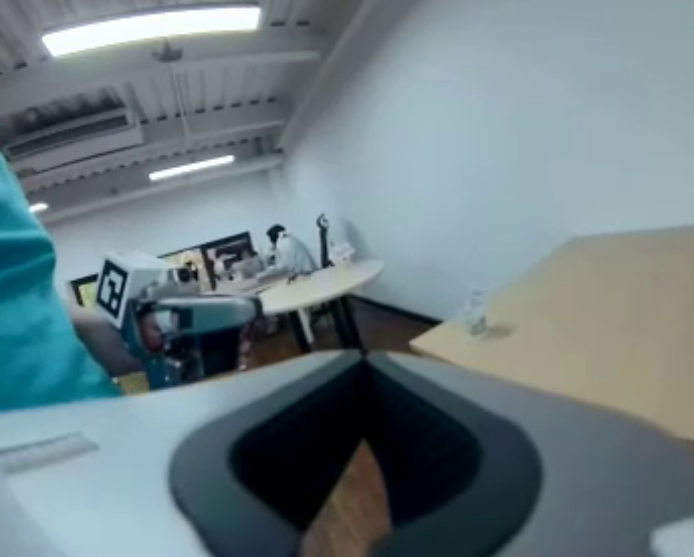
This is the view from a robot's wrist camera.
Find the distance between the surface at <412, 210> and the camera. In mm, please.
2294
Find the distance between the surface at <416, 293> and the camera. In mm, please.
2699
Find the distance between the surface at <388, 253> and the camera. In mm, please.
2890
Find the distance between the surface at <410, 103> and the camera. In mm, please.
1826
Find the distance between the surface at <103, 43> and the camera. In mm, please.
1018
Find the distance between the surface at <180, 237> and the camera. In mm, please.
5102
